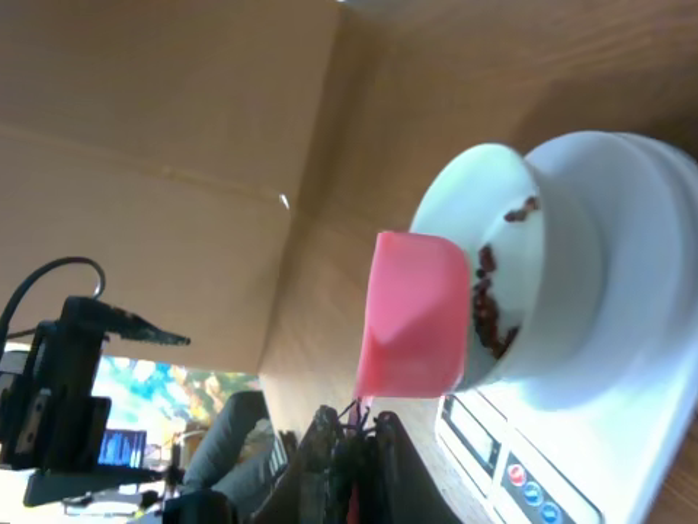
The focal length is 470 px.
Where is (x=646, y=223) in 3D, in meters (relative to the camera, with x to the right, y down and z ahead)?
(0.120, -0.016, 0.185)

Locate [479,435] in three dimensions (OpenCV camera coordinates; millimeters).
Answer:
(81, 108, 290)

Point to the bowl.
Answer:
(524,270)

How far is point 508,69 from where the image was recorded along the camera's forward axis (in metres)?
0.365

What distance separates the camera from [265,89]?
0.942m

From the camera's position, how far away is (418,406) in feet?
1.309

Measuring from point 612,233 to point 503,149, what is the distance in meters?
0.059

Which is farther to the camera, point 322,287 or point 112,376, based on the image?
point 112,376

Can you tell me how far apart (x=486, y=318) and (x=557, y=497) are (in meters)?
0.093

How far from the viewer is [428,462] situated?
370mm

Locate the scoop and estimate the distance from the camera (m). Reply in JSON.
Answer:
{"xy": [413, 315], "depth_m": 0.110}

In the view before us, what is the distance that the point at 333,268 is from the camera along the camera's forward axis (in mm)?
685

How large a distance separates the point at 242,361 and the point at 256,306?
13.2cm

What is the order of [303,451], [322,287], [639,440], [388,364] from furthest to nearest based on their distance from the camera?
[322,287]
[639,440]
[388,364]
[303,451]

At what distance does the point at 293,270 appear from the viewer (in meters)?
0.918

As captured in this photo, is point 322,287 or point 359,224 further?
point 322,287

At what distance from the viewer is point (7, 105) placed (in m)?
0.841

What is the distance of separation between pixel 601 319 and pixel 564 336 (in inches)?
0.77

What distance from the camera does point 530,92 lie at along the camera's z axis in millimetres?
334
